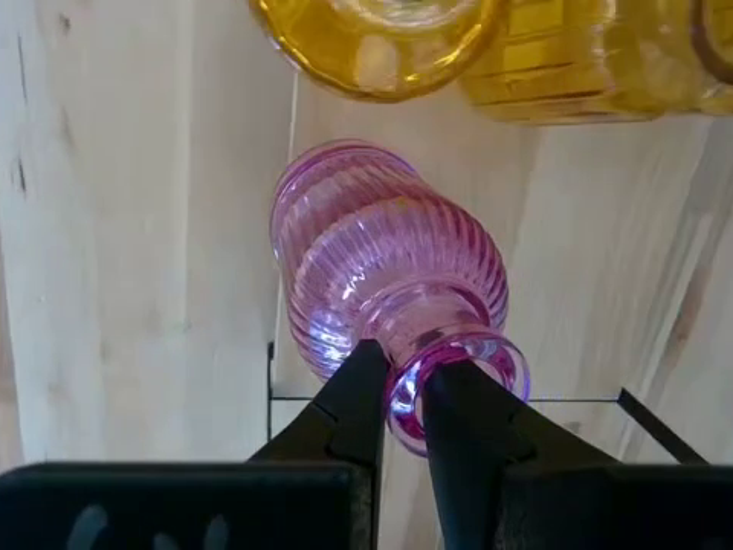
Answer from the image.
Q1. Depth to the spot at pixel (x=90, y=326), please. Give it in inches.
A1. About 10.3 inches from the camera.

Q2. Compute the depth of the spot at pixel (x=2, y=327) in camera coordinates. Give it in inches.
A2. It's roughly 10.0 inches from the lens.

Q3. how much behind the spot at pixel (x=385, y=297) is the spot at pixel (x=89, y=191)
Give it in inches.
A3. That's about 5.1 inches.

